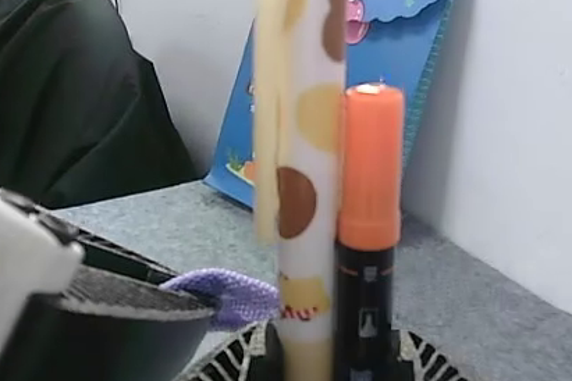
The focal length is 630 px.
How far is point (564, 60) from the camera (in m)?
0.462
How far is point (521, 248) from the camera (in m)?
0.522
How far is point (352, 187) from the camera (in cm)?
11.3
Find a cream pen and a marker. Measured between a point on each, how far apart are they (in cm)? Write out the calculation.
Cream pen: pixel (299, 20), depth ≈ 10.4 cm
Marker: pixel (368, 238), depth ≈ 11.6 cm
Gap in the image plane ≈ 3.8 cm
Depth gap = 11.6 - 10.4 = 1.2 cm
Straight-line distance = sqrt(gap in the image plane^2 + depth gap^2) = sqrt(3.8^2 + 1.2^2) = 4.0 cm
